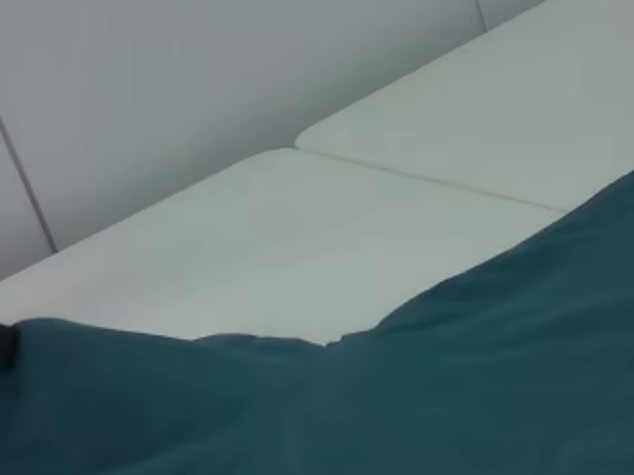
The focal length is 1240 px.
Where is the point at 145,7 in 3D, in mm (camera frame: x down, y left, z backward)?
(-160, 119, -855)

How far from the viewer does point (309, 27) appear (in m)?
0.926

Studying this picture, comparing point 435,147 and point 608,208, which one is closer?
point 608,208

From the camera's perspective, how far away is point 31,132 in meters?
0.834

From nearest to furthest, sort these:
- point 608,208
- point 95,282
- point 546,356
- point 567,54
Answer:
point 546,356, point 608,208, point 95,282, point 567,54

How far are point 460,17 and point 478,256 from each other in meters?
0.429

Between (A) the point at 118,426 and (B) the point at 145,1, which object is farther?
(B) the point at 145,1

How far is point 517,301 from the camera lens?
54.6 centimetres

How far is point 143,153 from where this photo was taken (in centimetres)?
87.7

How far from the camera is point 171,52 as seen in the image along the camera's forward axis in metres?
0.872

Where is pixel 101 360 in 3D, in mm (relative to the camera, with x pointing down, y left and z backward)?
(53, 93, -549)

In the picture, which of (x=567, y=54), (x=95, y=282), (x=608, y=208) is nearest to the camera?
(x=608, y=208)

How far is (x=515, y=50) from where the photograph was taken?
2.953 ft

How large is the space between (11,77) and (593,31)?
0.406 m

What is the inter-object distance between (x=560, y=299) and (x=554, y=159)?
173mm

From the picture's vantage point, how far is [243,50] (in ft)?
2.957

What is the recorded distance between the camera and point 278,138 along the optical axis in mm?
927

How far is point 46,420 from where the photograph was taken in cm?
54.8

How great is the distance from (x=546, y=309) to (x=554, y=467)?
0.112 metres

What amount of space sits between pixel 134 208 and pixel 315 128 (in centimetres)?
14.0

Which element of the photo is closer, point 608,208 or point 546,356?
point 546,356

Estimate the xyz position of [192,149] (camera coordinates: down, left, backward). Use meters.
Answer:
(-0.064, 0.090, -0.895)

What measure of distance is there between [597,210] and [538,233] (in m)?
0.031
